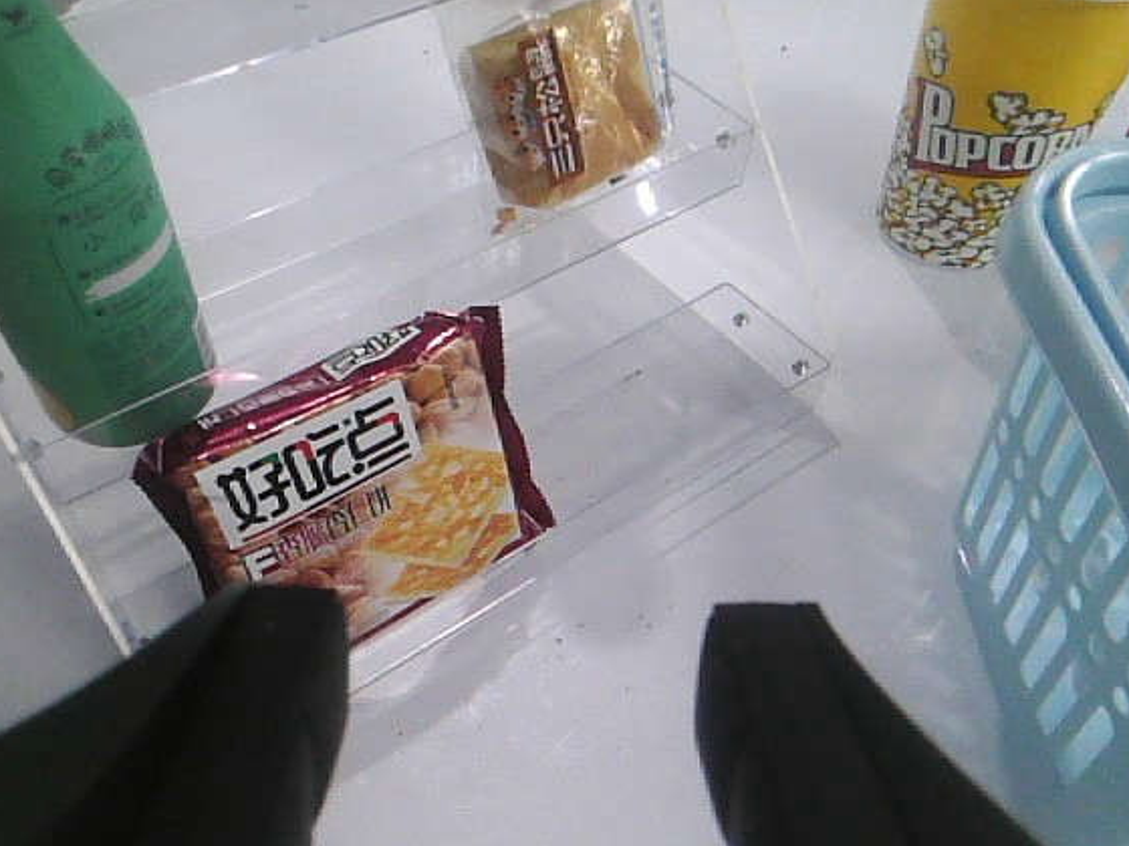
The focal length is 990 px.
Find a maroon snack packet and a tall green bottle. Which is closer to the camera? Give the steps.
Maroon snack packet: at (367, 478), depth ≈ 37.4 cm
Tall green bottle: at (33, 164), depth ≈ 28.5 cm
Comparison: 28.5 < 37.4
Answer: tall green bottle
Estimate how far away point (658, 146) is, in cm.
46.3
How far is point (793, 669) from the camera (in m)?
0.10
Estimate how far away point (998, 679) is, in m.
0.42
